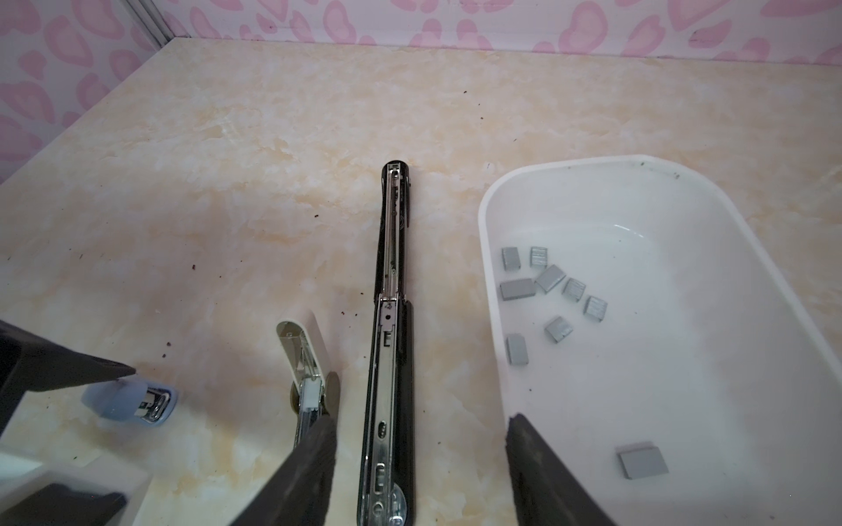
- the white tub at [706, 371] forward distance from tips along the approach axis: 3.3 inches
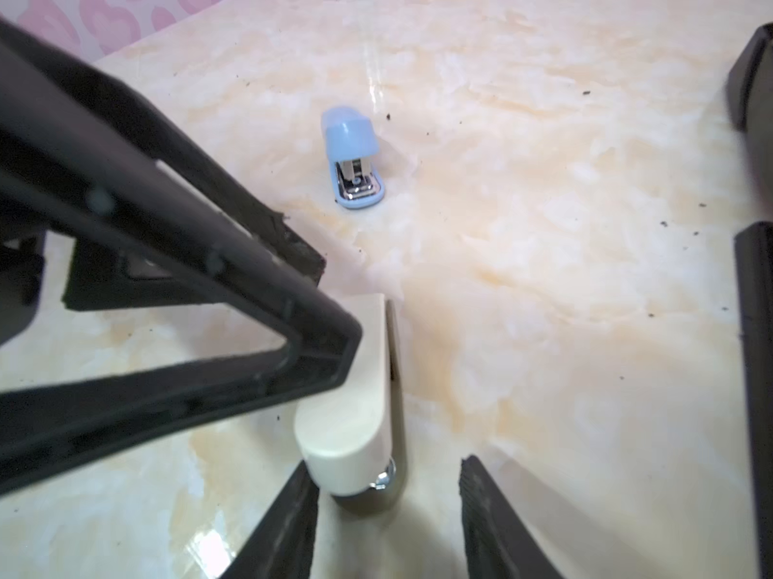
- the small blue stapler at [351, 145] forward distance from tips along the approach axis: 4.2 inches
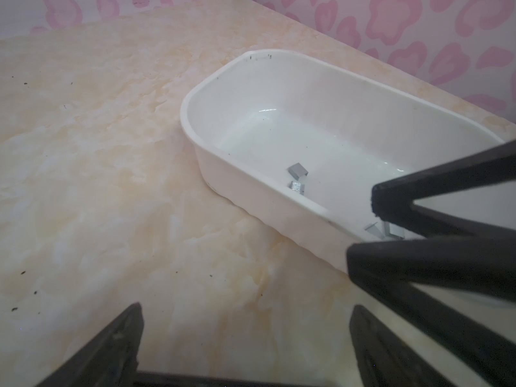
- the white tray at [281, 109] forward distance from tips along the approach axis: 8.5 inches
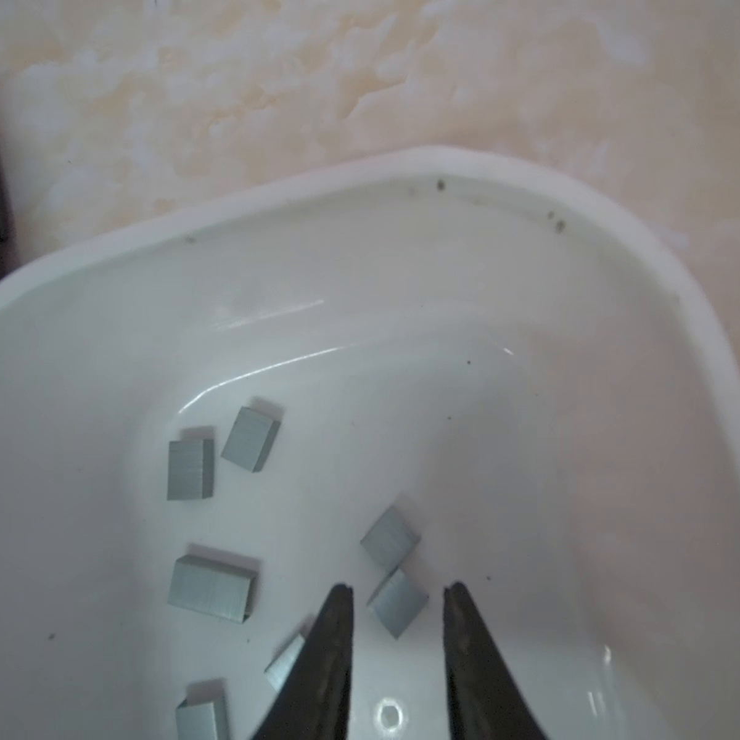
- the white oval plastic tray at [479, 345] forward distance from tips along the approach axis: 2.5 inches
